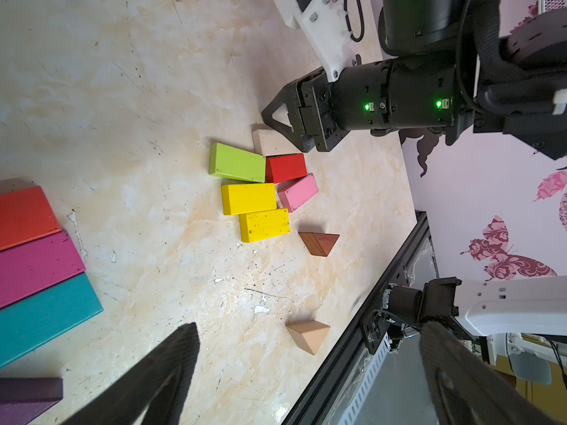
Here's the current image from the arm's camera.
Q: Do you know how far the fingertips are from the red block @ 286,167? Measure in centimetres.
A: 22.8 centimetres
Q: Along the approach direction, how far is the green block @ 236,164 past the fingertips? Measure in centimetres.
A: 18.0 centimetres
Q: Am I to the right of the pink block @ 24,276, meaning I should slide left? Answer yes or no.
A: yes
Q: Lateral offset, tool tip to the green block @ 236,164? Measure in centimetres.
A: 7.3 centimetres left
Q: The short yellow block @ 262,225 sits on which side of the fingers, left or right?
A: left
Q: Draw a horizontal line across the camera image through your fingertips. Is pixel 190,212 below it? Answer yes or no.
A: no
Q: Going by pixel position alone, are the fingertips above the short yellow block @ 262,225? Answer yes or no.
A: no
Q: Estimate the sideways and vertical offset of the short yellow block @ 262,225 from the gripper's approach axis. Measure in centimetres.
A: 4.9 centimetres left, 5.3 centimetres down
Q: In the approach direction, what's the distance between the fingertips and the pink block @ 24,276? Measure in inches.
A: 1.8 inches
